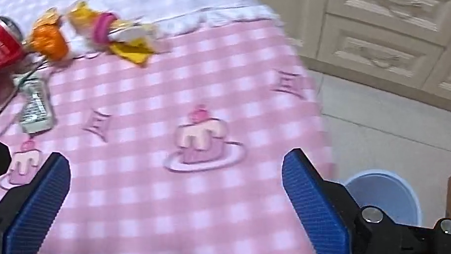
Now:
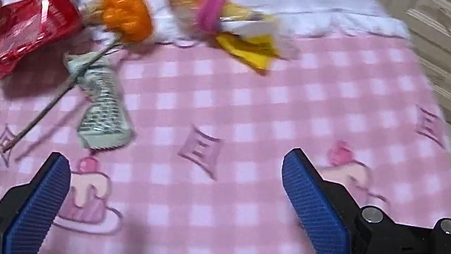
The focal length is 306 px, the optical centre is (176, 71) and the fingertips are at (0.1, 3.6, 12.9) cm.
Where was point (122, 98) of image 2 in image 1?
[49, 98]
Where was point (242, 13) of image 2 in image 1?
[123, 25]
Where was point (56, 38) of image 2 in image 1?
[4, 63]
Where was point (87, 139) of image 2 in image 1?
[25, 127]
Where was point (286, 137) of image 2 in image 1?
[157, 107]
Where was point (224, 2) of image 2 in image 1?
[113, 20]
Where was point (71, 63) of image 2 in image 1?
[16, 79]
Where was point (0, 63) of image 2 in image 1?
out of view
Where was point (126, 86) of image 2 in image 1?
[52, 90]
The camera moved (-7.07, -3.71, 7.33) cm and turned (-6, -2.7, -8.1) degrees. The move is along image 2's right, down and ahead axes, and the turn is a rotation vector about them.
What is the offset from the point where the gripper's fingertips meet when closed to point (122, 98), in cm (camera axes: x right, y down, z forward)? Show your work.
Match in image 1: (49, 98)
Lens distortion: too large to triangulate
Depth ≈ 20.4 cm
Right of the camera = (x − centre x) × depth ÷ focal length = (122 − 176) × 20.4 ÷ 306 = -3.6 cm
Down from the camera = (y − centre y) × depth ÷ focal length = (98 − 71) × 20.4 ÷ 306 = 1.8 cm
From the fingertips = (right, down, depth) − fingertips = (-3.6, 1.8, 20.4) − (0.1, 3.6, 12.9) = (-3.7, -1.8, 7.5) cm
Would the fingertips close on that exact spot? no
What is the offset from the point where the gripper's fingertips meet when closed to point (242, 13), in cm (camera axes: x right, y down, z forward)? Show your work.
Match in image 1: (123, 25)
Lens distortion: small
Corrected for the turn = (123, 25) rotated by (6, 2.7, 8.1) degrees = (146, -14)
Disparity in x = 146 − 242 = -96 px
Pixels from centre = 146 − 176 = -30 px
Depth = (focal length × move right − pixels from centre × move ahead) ÷ disparity = (306 × (-7.07) − (-30) × 7.33) ÷ (-96) = (-2163.42 − (-219.9)) ÷ (-96) = -1943.52 ÷ (-96) = 20.2 cm
Right of the camera ≈ 4.5 cm
Down from the camera ≈ -3.9 cm
From the fingertips = (right, down, depth) − fingertips = (4.5, -3.9, 20.2) − (0.1, 3.6, 12.9) = (4.4, -7.5, 7.3) cm
Would the fingertips close on that exact spot? no
